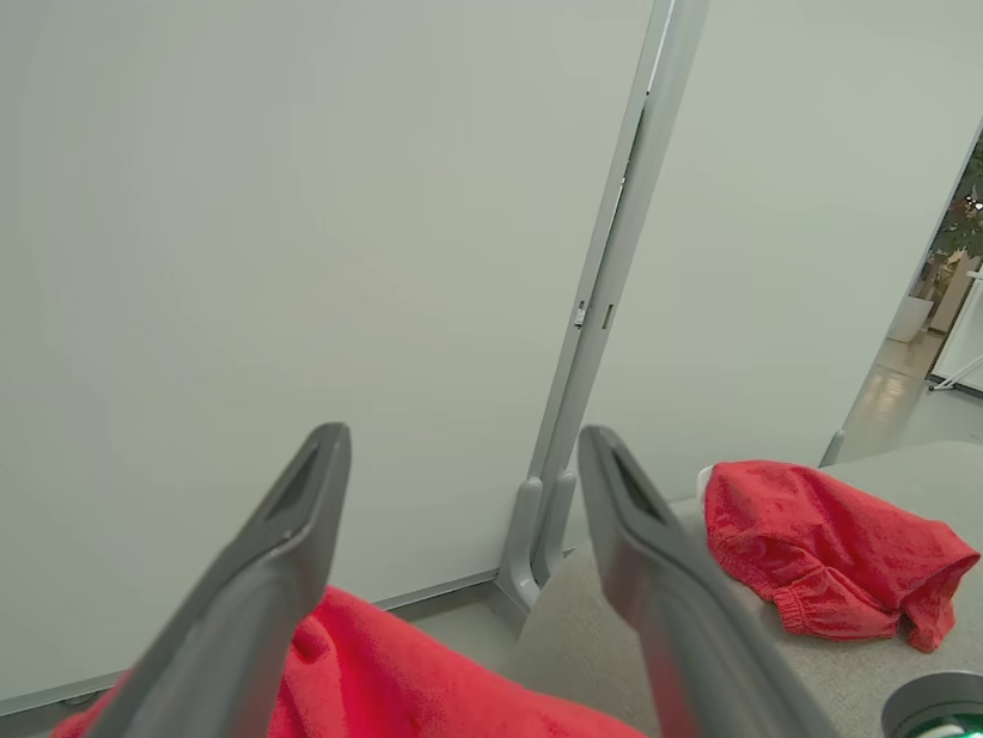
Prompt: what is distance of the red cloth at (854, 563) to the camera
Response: ~17.5 in

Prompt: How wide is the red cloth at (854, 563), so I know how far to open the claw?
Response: ~4.9 in

